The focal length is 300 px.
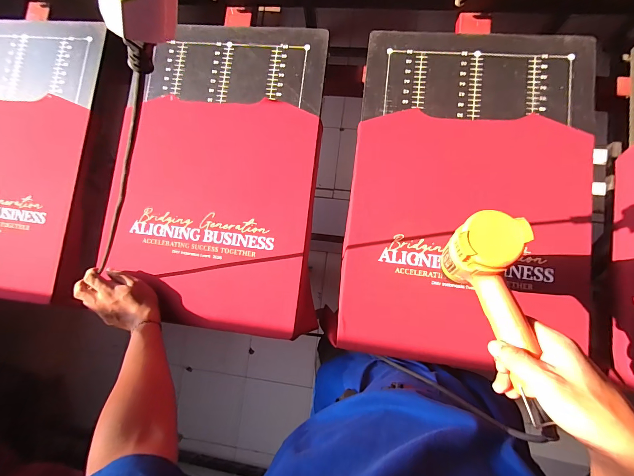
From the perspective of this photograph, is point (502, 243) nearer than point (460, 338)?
Yes

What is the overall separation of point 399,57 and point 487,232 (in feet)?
1.42

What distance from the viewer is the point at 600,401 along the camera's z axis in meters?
0.24

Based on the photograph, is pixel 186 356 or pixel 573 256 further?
pixel 186 356

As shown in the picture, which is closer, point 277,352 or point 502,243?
point 502,243

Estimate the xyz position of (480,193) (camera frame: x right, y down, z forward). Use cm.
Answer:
(29.4, -8.0, 53.4)

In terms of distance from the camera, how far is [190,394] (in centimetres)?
148.3

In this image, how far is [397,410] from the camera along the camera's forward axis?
0.36 metres

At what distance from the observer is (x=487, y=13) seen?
0.59 m

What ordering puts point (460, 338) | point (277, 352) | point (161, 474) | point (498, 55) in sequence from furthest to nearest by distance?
point (277, 352)
point (498, 55)
point (460, 338)
point (161, 474)

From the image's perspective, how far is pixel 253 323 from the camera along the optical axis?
549 mm

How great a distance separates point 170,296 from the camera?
1.833 feet

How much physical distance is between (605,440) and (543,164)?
433 millimetres

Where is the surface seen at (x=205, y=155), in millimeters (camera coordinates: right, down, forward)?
(-221, -165, 591)

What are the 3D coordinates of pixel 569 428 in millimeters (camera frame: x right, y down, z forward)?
(218, 164, 257)

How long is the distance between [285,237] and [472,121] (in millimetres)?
402

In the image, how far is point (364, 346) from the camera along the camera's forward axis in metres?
0.51

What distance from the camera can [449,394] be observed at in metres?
0.41

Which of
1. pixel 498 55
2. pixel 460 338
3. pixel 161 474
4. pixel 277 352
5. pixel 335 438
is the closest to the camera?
pixel 161 474

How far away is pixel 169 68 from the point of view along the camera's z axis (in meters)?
0.62

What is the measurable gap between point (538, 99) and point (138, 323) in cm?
81.0

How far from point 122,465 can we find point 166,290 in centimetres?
31.9

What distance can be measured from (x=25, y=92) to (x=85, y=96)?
134 mm
